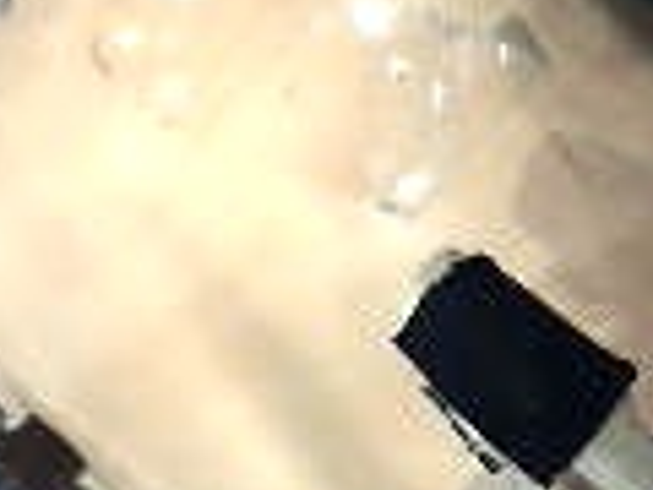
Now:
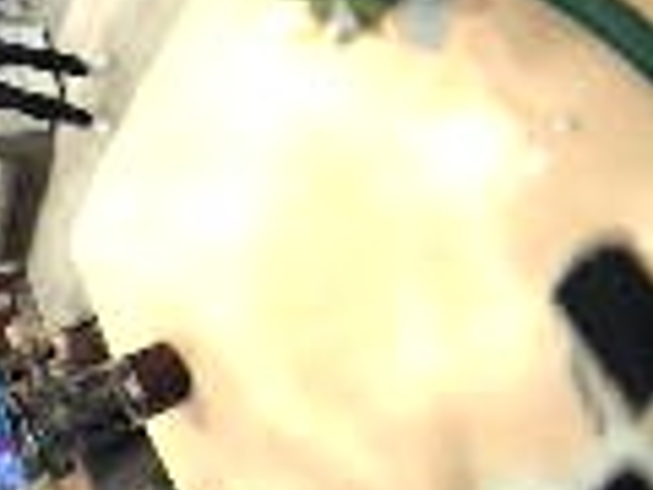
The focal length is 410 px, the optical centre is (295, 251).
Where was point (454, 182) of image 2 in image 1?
[209, 244]
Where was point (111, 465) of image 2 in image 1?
hidden
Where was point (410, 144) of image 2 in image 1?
[104, 171]
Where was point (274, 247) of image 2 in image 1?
[46, 336]
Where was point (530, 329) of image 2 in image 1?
[445, 479]
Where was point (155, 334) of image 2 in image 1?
[22, 406]
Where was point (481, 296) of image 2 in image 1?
[341, 433]
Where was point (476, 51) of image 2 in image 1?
out of view
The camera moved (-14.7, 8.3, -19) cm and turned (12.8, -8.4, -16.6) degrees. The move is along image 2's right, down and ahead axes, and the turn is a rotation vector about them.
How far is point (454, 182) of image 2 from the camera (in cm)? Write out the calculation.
In image 1: (209, 244)
Lens distortion: too large to triangulate
Depth ≈ 33.4 cm
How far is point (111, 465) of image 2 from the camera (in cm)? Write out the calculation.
In image 1: hidden, so can't triangulate
Depth ≈ 254.4 cm
